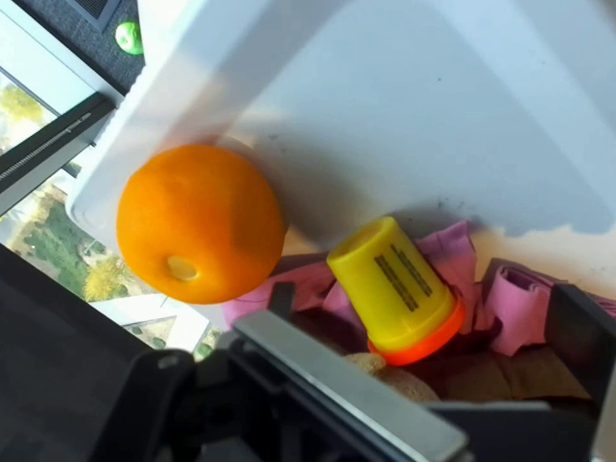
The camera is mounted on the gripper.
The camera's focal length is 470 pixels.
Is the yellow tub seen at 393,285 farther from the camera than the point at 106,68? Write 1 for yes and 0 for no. 0
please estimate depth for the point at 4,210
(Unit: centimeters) 108.6 centimeters
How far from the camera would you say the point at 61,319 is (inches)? 37.5 inches
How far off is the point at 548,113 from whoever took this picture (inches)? 6.8 inches
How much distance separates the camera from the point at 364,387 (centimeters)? 8.8 centimeters
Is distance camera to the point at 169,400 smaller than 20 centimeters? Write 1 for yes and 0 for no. 1
